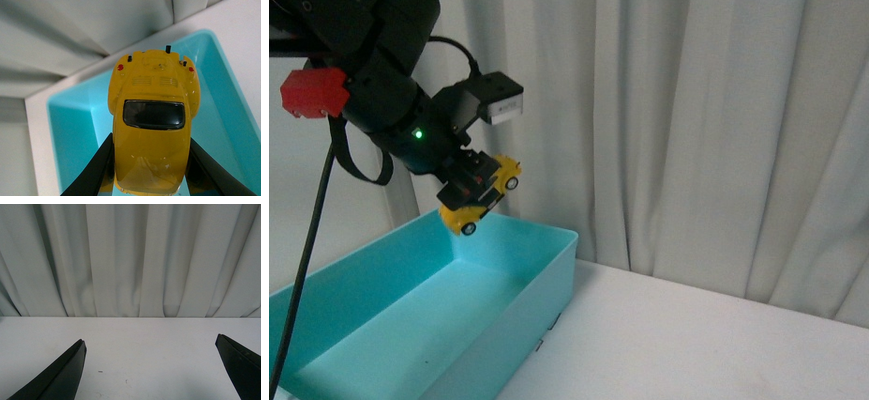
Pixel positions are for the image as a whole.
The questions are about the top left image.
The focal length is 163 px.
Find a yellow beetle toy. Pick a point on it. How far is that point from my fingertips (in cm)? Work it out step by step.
Where the fingertips would meet: pixel (144, 134), depth ~ 10.2 cm
Yellow beetle toy: pixel (151, 123), depth ~ 6.9 cm
Ahead = object depth - fingertip depth = 6.9 - 10.2 = -3.3 cm
Right of the fingertips ~ 0.0 cm
Down from the fingertips ~ -1.2 cm
Distance = sqrt(ahead**2 + right**2 + down**2) = sqrt((-3.3)**2 + 0.0**2 + (-1.2)**2) = 3.5 cm
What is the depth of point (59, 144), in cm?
23.2
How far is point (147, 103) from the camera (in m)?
0.07
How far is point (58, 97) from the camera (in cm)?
24.1
